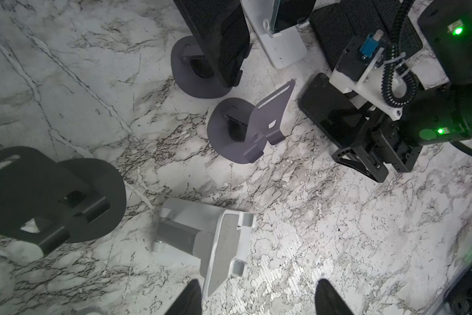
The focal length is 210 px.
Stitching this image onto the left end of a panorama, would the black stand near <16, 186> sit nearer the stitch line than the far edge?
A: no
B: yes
A: no

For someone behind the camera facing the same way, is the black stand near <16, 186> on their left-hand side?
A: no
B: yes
B: yes

